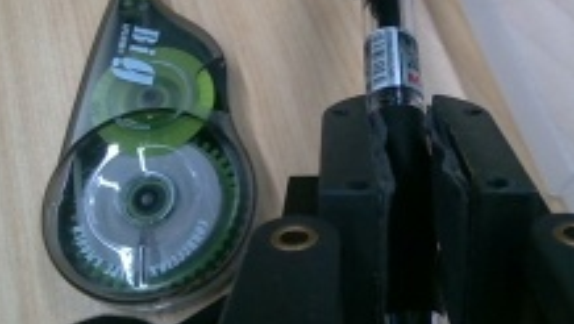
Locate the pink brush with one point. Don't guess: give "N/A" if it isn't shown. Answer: N/A
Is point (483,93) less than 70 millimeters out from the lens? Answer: no
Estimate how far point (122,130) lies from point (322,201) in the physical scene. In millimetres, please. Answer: ~83 millimeters
